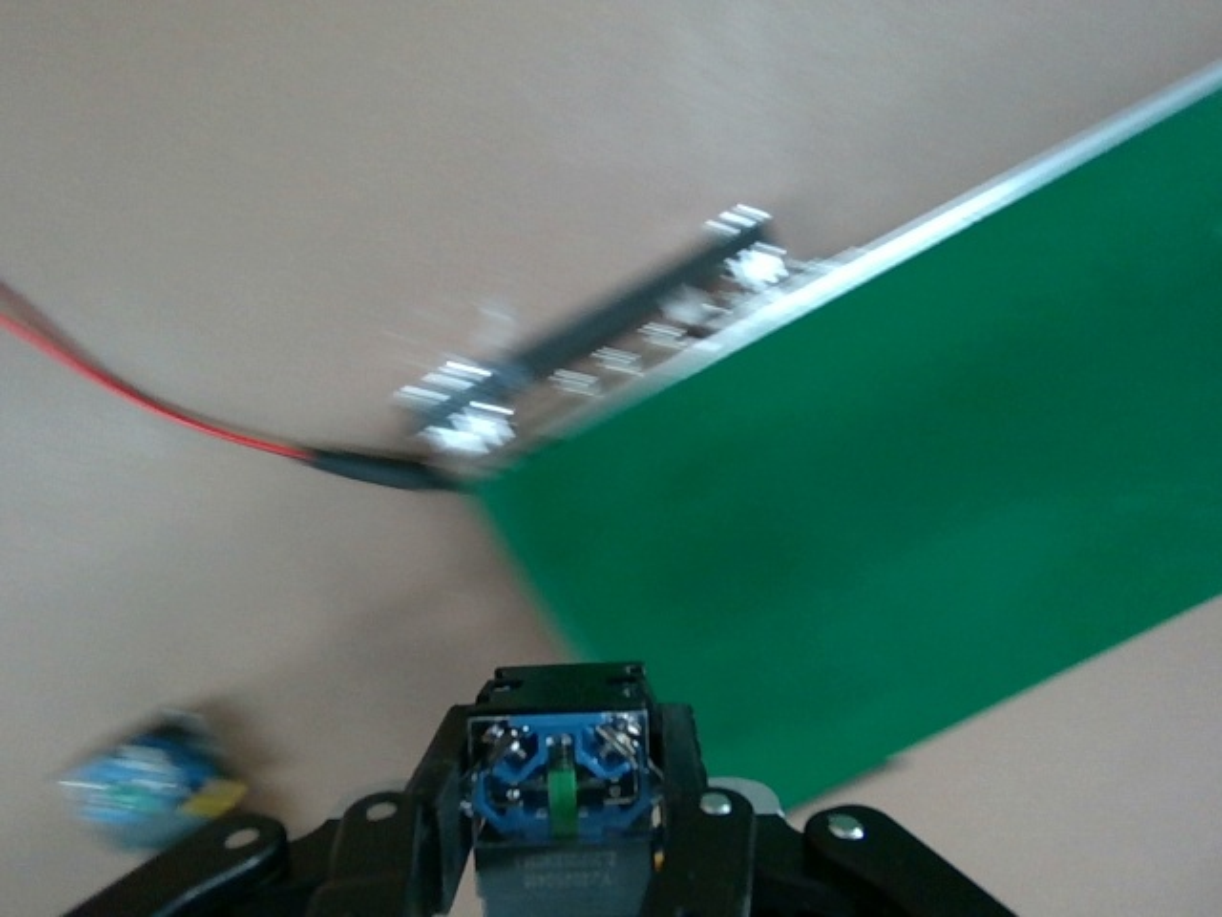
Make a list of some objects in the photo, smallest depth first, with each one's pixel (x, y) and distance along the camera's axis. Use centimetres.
1. blue electronic component: [585, 776]; 13.3 cm
2. green flat board: [990, 463]; 22.2 cm
3. red and black wire: [20, 318]; 25.7 cm

